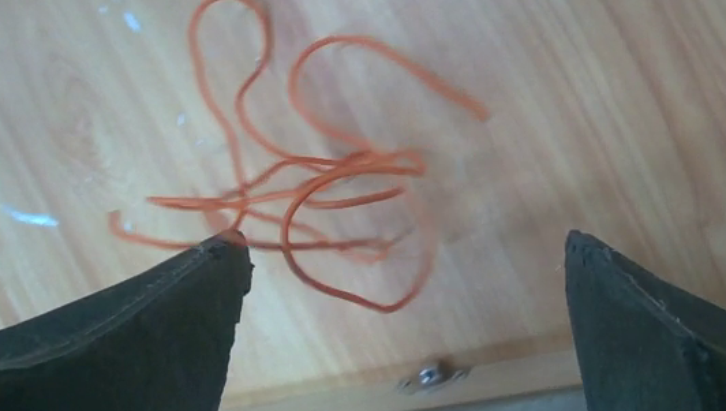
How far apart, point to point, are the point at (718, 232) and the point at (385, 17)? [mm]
Around 110 mm.
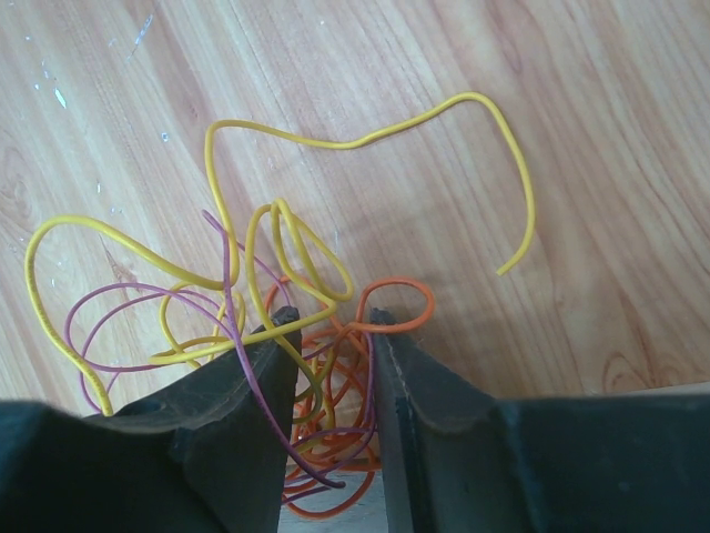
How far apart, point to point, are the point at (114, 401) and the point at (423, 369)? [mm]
Around 170 mm.
